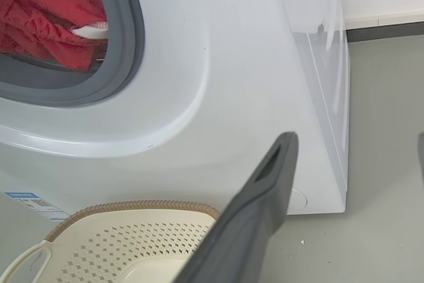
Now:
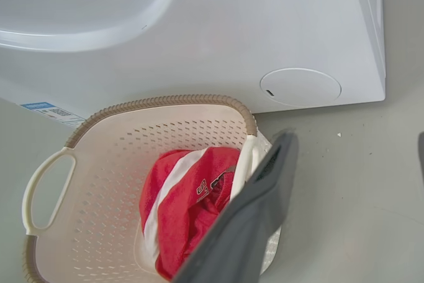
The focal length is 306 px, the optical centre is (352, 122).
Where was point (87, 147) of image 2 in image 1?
[64, 241]
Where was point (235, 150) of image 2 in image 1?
hidden
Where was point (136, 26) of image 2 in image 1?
[145, 143]
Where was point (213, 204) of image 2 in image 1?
out of view
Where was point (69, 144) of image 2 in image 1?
[49, 238]
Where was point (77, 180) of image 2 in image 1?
[47, 274]
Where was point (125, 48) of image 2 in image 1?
[130, 159]
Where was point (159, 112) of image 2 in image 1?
[143, 213]
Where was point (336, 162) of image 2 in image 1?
[299, 268]
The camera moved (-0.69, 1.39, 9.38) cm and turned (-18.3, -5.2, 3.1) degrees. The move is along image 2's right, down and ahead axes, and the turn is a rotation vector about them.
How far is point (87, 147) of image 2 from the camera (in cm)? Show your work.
In image 1: (64, 241)
Lens distortion: too large to triangulate
Depth by eye ~ 42.8 cm
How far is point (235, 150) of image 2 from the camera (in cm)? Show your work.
In image 1: hidden, so can't triangulate
Depth by eye ~ 48.9 cm
